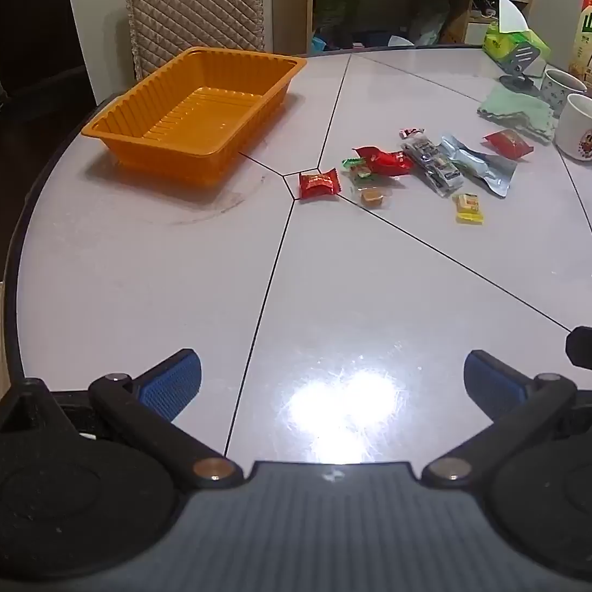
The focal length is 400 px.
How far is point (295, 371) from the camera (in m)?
0.322
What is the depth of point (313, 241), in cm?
41.3
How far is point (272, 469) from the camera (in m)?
0.059
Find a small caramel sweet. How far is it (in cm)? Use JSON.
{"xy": [375, 196], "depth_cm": 44.4}
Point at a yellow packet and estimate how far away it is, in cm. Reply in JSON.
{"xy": [469, 208], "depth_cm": 44.1}
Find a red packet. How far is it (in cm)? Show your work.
Location: (317, 184)
Edge pixels: (299, 187), (339, 181)
Apparent span = √((339 - 299)² + (187 - 181)²) = 40 px
True span ≈ 4.6 cm
Depth = focal length · true span / apparent span = 400 · 4.6 / 40 = 46.0 cm
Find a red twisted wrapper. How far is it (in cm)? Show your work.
Location: (382, 159)
Edge pixels: (360, 158), (411, 167)
Apparent span = √((411 - 360)² + (167 - 158)²) = 52 px
True span ≈ 6.2 cm
Depth = focal length · true span / apparent span = 400 · 6.2 / 52 = 47.7 cm
